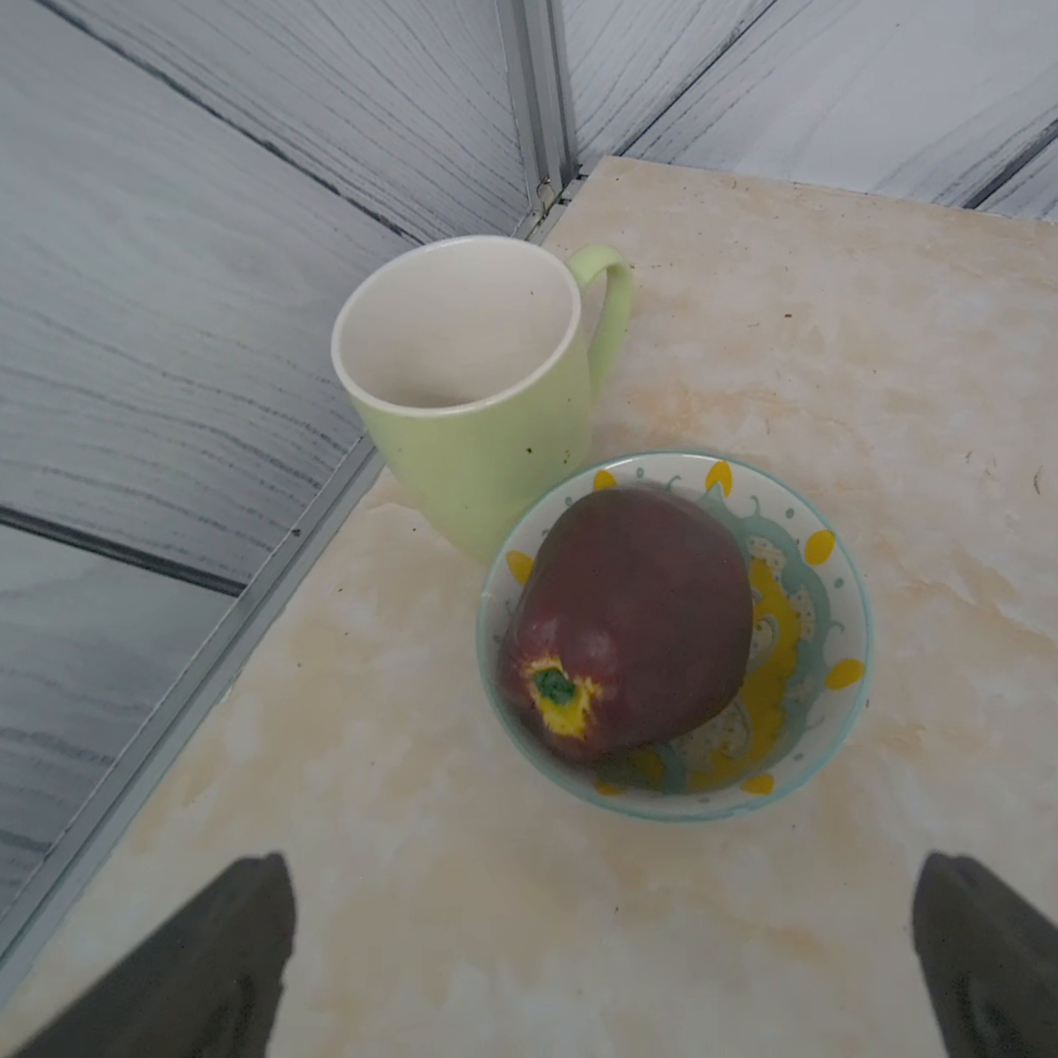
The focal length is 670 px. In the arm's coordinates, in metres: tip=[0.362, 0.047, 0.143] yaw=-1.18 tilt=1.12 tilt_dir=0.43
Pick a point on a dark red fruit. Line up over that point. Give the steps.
Dark red fruit: at (628, 617)
Spot straight below the gripper: (601, 941)
Gap right in the picture ≈ 0.011 m
Gap up in the picture ≈ 0.060 m
Picture right, in the arm's axes = (cos(yaw), sin(yaw)) = (cos(-1.18), sin(-1.18)) = (0.381, -0.925)
Picture up, in the arm's axes = (-sin(yaw), cos(yaw)) = (0.925, 0.381)
Move = gap right × picture right + gap up × picture up = 0.011 × (0.381, -0.925) + 0.060 × (0.925, 0.381) = (0.060, 0.013) m
Goal = tip + move = (0.362, 0.047) + (0.060, 0.013) = (0.422, 0.060) m
Length of the move = √(0.060² + 0.013²) = 0.061 m
Already lined up (within 0.02 m)? 0.061 ≥ 0.02, so no
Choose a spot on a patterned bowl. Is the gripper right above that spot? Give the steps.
Patterned bowl: at (844, 609)
Spot straight below the gripper: (601, 941)
Gap right in the picture ≈ 0.076 m
Gap up in the picture ≈ 0.074 m
Picture right, in the arm's axes = (cos(yaw), sin(yaw)) = (cos(-1.18), sin(-1.18)) = (0.381, -0.925)
Picture up, in the arm's axes = (-sin(yaw), cos(yaw)) = (0.925, 0.381)
Move = gap right × picture right + gap up × picture up = 0.076 × (0.381, -0.925) + 0.074 × (0.925, 0.381) = (0.097, -0.042) m
Goal = tip + move = (0.362, 0.047) + (0.097, -0.042) = (0.459, 0.005) m
Length of the move = √(0.097² + (-0.042)²) = 0.106 m
Lined up (within 0.02 m)? 0.106 ≥ 0.02, so no
